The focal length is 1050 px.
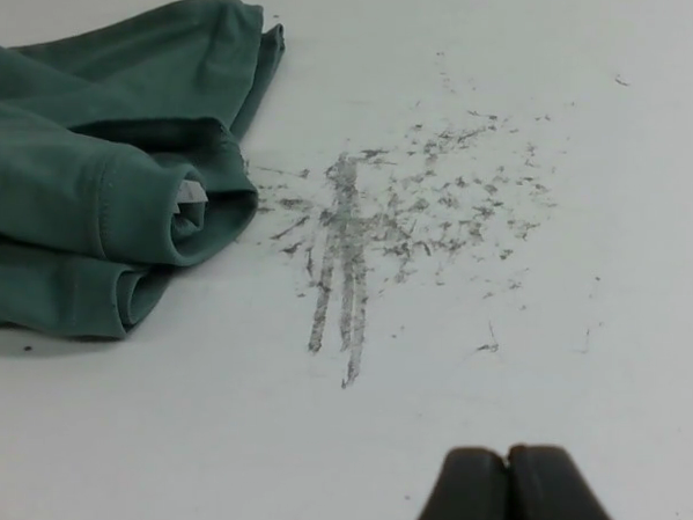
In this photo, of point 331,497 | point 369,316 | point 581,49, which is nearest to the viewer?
point 331,497

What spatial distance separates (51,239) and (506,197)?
17.2 centimetres

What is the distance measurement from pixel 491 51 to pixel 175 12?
0.524 ft

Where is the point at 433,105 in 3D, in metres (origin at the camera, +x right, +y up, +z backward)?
(0.041, 0.073, -0.494)

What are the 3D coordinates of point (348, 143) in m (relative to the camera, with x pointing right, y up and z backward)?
(0.001, 0.053, -0.476)

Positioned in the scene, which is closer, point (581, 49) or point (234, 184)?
point (234, 184)

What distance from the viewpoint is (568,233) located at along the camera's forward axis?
1.295 ft

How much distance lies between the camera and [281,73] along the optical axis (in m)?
0.55

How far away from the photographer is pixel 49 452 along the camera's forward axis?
0.34 meters

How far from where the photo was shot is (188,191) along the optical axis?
0.39 meters

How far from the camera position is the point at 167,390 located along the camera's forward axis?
1.173 feet

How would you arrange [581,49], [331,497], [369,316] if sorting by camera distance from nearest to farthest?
[331,497] < [369,316] < [581,49]

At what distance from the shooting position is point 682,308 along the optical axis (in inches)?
13.74

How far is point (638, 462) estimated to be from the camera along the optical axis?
0.30 metres

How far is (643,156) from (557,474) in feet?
1.14

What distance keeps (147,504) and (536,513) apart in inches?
9.40

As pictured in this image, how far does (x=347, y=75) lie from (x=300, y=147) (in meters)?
0.07

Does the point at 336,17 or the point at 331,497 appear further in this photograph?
the point at 336,17

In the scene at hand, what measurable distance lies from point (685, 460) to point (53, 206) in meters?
0.23

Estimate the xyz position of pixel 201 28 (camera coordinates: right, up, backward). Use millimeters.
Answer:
(-71, 116, -537)

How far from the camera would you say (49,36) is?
2.050 feet

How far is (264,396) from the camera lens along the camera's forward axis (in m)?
0.35
